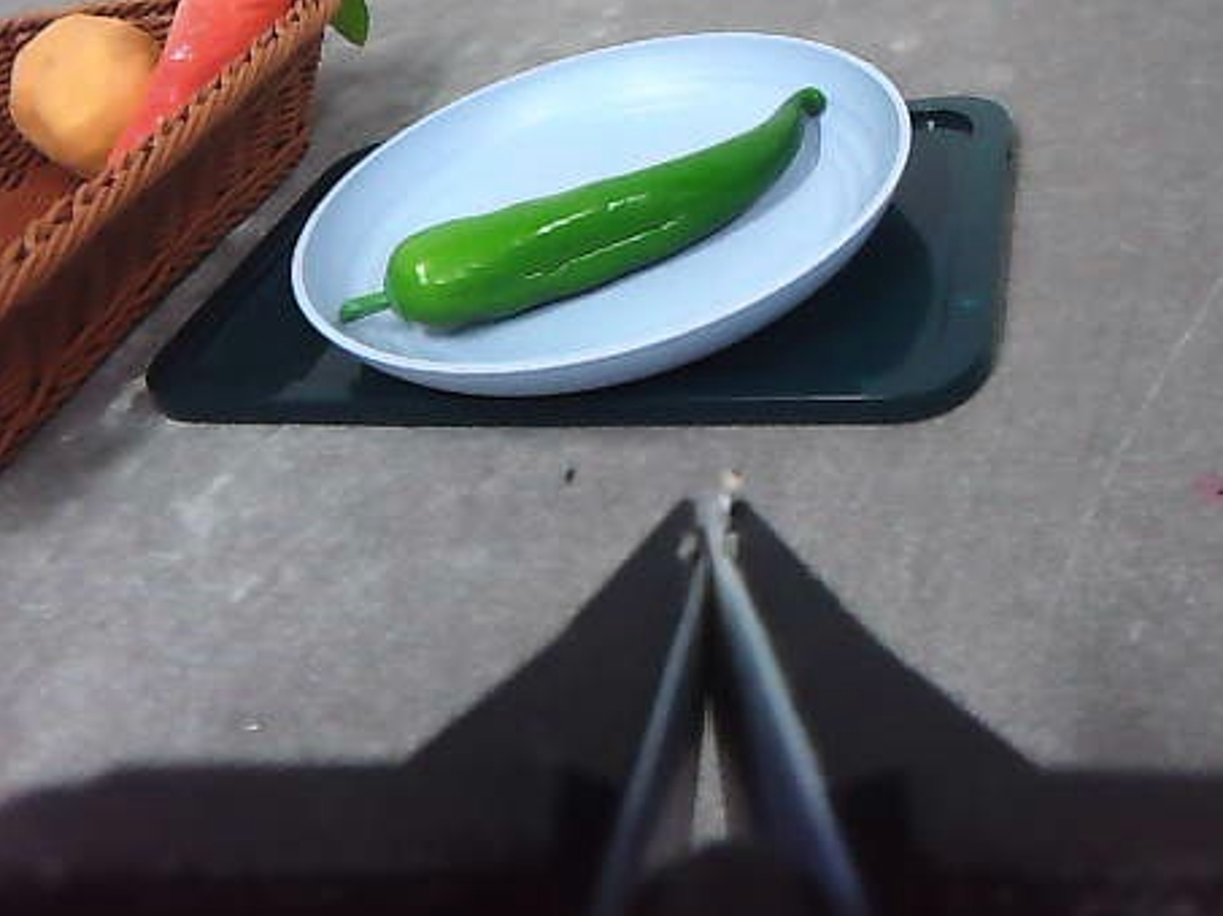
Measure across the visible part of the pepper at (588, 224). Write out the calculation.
True size: about 3.0 cm
Edge pixels: (575, 188), (609, 279)
Apparent size = sqrt((609 - 575)^2 + (279 - 188)^2) = 97 px
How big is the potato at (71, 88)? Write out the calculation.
True size: about 5.8 cm
Edge pixels: (36, 147), (114, 20)
Apparent size = sqrt((114 - 36)^2 + (147 - 20)^2) = 149 px
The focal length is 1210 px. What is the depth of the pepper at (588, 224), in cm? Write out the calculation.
Distance = focal length * true size / apparent size = 1210 * 3.0 / 97 = 37.4 cm
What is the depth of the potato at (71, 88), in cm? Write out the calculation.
Distance = focal length * true size / apparent size = 1210 * 5.8 / 149 = 47.1 cm
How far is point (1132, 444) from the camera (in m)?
0.286
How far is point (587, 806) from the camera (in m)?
0.066
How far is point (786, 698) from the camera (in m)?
0.087
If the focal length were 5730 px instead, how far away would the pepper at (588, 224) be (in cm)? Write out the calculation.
Distance = focal length * true size / apparent size = 5730 * 3.0 / 97 = 177.2 cm
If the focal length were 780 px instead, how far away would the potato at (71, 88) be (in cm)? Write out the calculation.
Distance = focal length * true size / apparent size = 780 * 5.8 / 149 = 30.4 cm
